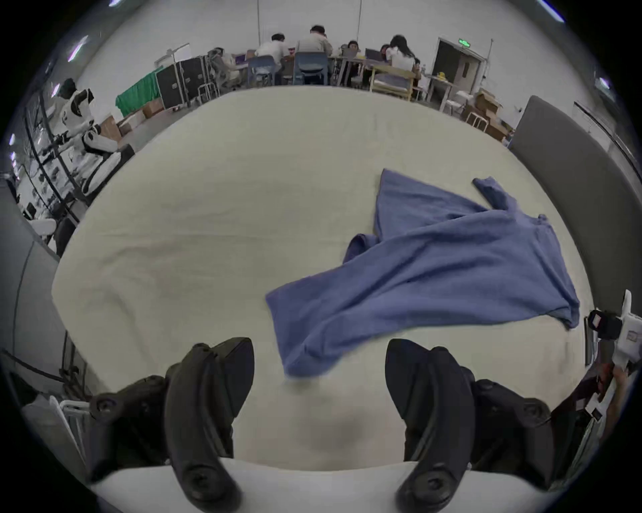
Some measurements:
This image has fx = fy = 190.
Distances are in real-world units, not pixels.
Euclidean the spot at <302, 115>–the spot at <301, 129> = 131 mm
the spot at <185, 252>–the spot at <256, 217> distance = 117 mm
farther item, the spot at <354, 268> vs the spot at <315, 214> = the spot at <315, 214>
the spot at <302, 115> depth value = 485 mm
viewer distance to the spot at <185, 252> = 225 mm
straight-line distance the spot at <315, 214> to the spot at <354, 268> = 99 mm
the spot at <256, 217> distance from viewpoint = 257 mm
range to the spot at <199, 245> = 232 mm
